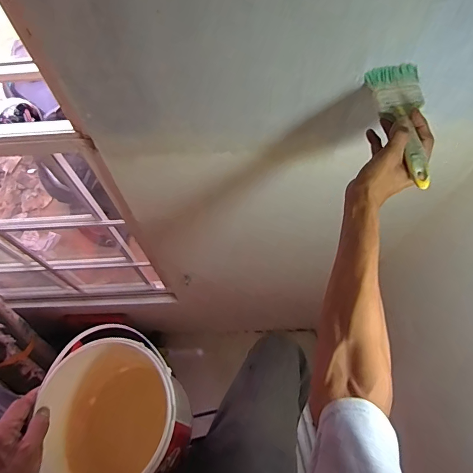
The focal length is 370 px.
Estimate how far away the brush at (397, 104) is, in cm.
50.3
